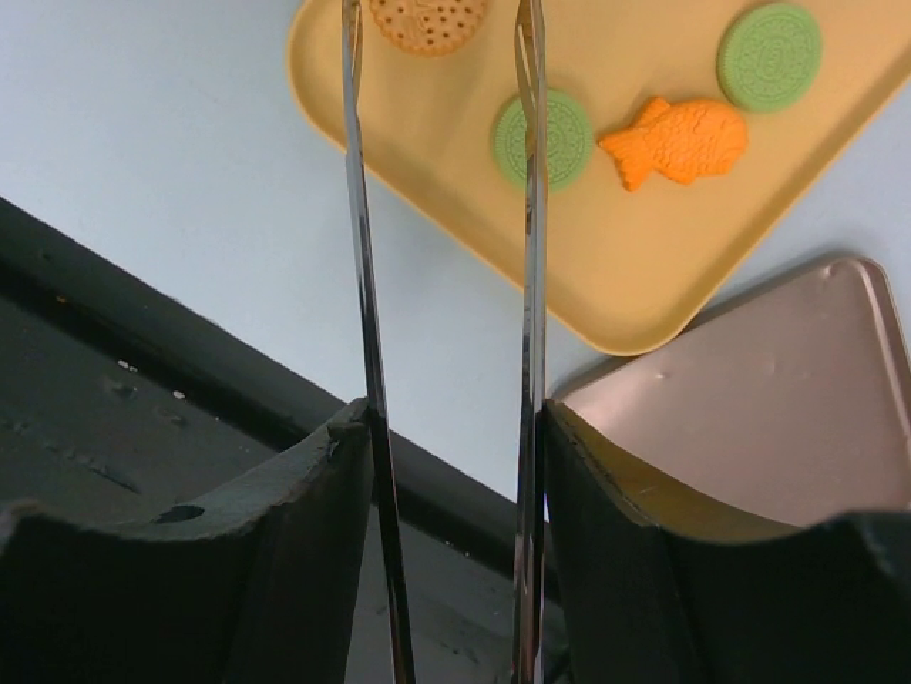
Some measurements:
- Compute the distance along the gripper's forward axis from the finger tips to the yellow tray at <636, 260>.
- 0.122 m.
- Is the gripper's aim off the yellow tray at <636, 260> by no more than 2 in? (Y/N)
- N
